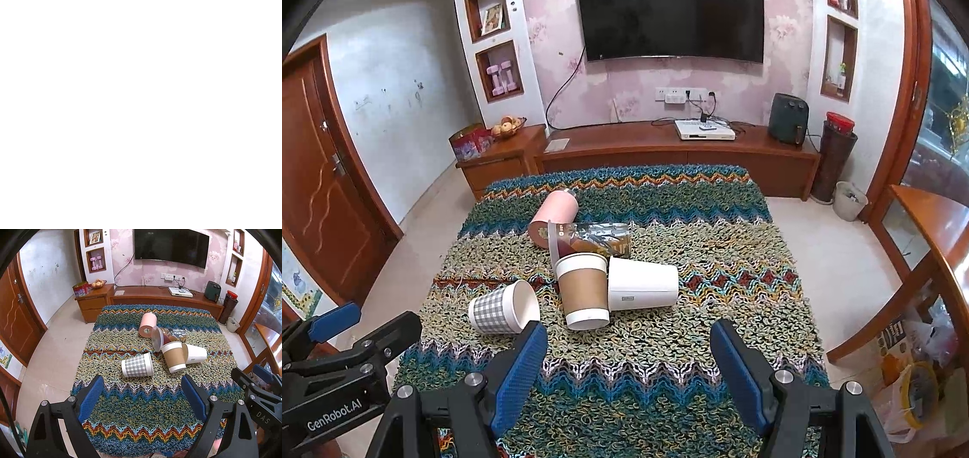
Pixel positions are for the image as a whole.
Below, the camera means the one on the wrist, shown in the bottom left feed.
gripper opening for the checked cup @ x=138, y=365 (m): 0.058
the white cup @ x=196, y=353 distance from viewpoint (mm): 310
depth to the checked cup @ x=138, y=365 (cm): 28.4
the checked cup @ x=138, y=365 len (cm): 8.5
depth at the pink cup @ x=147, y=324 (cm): 38.7
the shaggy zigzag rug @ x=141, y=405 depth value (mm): 274
